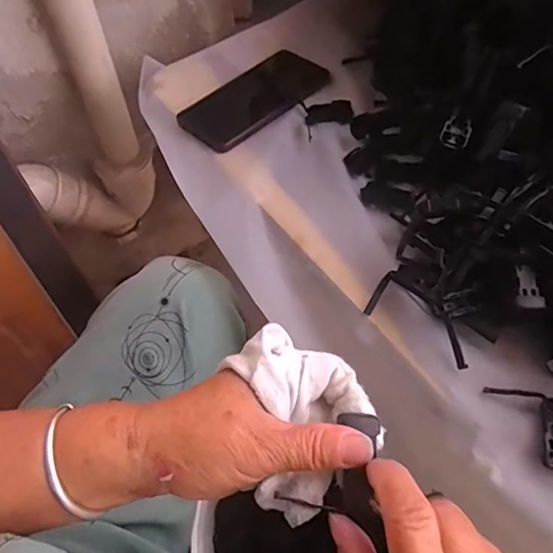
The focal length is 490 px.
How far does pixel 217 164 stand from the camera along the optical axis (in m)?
0.47

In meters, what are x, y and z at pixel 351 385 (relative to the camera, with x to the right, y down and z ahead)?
(0.040, 0.059, 0.263)

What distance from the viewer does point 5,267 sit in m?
0.61

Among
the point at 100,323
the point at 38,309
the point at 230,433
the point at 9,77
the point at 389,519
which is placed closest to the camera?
the point at 389,519

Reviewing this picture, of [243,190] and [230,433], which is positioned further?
[243,190]

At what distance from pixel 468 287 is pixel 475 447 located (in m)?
0.11

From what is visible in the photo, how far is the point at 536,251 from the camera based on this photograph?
32.5 centimetres

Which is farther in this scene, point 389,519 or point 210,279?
point 210,279

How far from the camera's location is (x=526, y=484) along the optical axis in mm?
295

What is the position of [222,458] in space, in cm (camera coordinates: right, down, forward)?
(-2.5, 8.6, 22.9)

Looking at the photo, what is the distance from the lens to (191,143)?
19.25 inches

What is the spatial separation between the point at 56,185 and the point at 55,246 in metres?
0.08

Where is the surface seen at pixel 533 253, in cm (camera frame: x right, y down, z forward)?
(17.2, -1.5, 32.6)

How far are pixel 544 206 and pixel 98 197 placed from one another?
0.57m

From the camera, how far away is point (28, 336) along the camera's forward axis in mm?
692

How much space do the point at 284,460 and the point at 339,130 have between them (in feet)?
1.15

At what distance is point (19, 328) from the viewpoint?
67.5 cm

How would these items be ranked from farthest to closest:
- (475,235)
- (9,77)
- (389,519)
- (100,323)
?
(9,77) → (100,323) → (475,235) → (389,519)

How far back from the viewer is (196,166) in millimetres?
465

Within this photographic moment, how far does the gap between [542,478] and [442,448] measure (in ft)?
0.19

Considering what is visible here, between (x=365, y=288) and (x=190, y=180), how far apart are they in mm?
189

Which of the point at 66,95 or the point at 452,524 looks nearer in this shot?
the point at 452,524

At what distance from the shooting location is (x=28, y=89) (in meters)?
0.60
